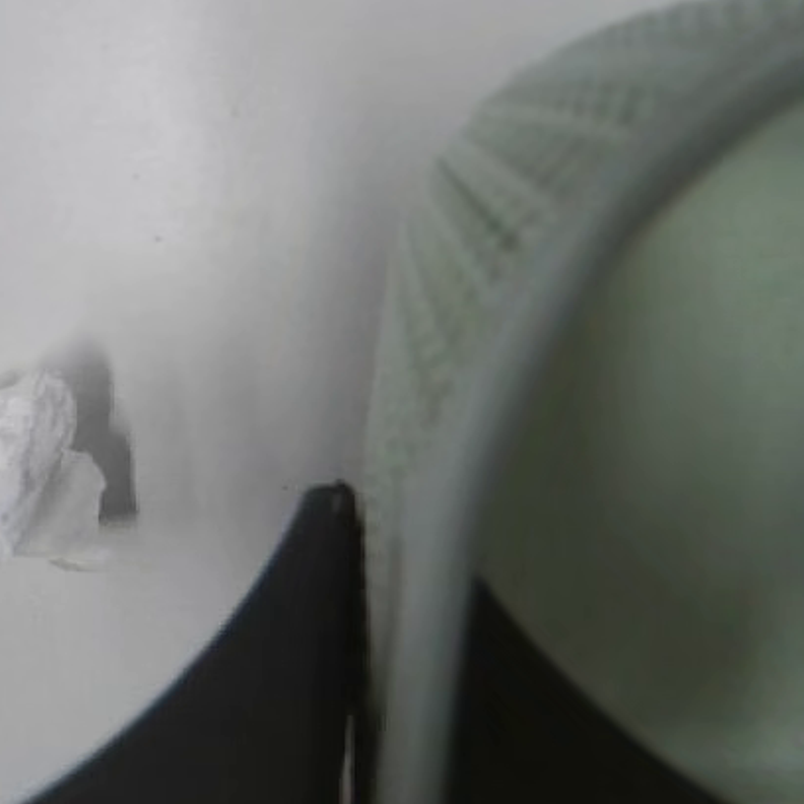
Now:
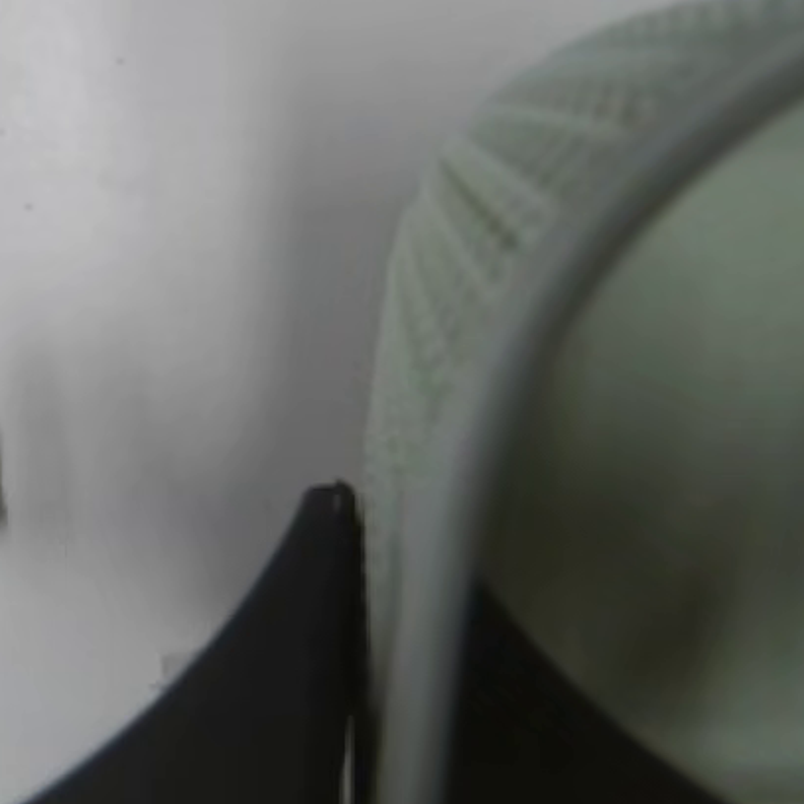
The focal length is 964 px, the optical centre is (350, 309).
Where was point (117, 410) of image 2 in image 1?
[232, 414]
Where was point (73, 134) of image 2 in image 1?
[195, 175]
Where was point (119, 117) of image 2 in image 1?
[233, 159]
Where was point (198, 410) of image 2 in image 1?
[302, 413]
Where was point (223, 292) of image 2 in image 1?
[323, 307]
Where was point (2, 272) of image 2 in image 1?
[135, 295]
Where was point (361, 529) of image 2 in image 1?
on the gripper
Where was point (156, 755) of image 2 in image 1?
on the gripper
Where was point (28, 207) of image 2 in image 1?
[157, 239]
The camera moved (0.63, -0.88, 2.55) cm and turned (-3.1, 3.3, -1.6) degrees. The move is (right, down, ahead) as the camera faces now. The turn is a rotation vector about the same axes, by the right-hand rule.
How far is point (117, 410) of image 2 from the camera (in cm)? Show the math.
Match in image 1: (232, 414)
Lens distortion: small
With the camera's turn undone = (232, 414) rotated by (3.1, -3.3, 1.6) degrees = (174, 358)
Shift in x = 174 - 117 = 57 px
Pixels from centre = 174 - 350 = -176 px
Depth = (focal length * move right - pixels from centre * move ahead) / shift = (964 * 0.63 - (-176) * 2.55) / 57 = (607.32 - (-448.8)) / 57 = 1056.12 / 57 = 18.5 cm
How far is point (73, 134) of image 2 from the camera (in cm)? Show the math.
Match in image 1: (195, 175)
Lens distortion: small
With the camera's turn undone = (195, 175) rotated by (3.1, -3.3, 1.6) degrees = (140, 114)
Shift in x = 140 - 73 = 67 px
Pixels from centre = 140 - 350 = -210 px
Depth = (focal length * move right - pixels from centre * move ahead) / shift = (964 * 0.63 - (-210) * 2.55) / 67 = (607.32 - (-535.5)) / 67 = 1142.82 / 67 = 17.1 cm
